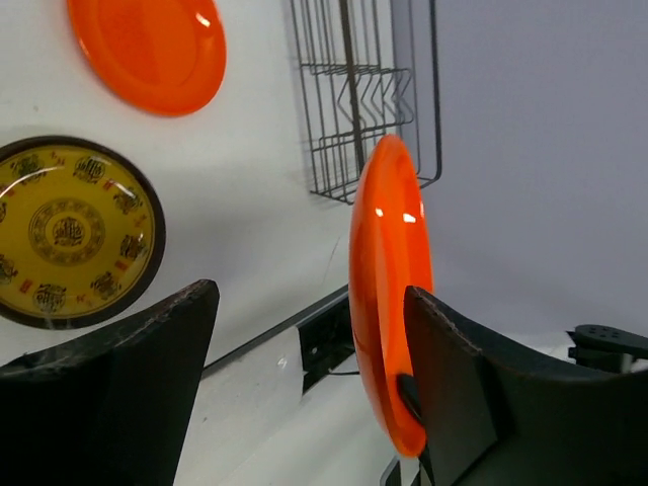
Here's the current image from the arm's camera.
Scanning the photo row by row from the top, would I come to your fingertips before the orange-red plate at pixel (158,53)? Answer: no
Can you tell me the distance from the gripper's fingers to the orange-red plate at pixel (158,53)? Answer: 33.1 centimetres
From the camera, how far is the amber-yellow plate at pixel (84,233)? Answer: 32.7 centimetres
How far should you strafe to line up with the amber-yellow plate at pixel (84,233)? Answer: left: 19.4 centimetres
